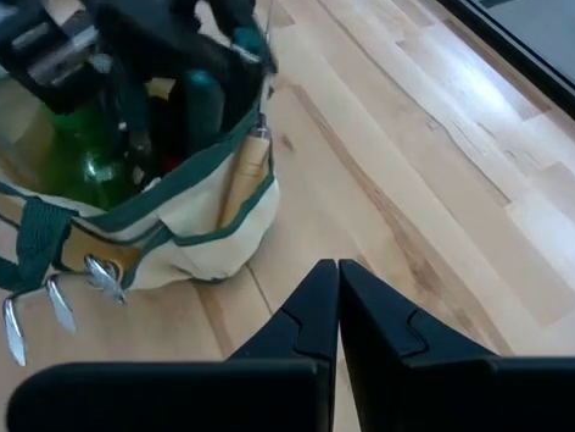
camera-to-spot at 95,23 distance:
8 inches
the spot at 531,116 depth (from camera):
16 inches
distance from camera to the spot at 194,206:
9 inches
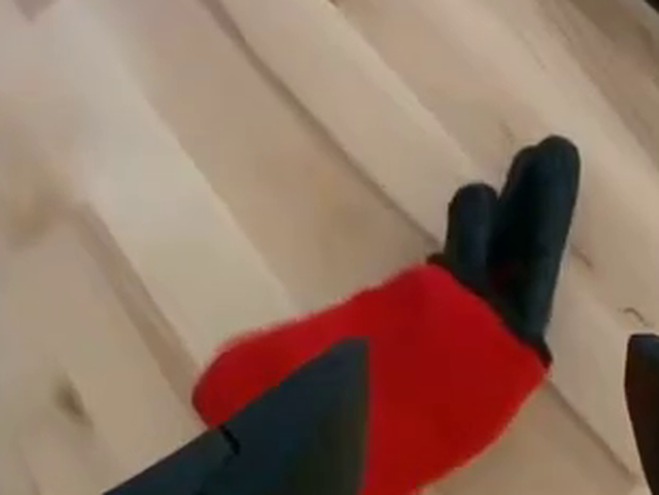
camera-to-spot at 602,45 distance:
11 inches
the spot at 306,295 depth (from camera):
11 inches
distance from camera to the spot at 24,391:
12 inches
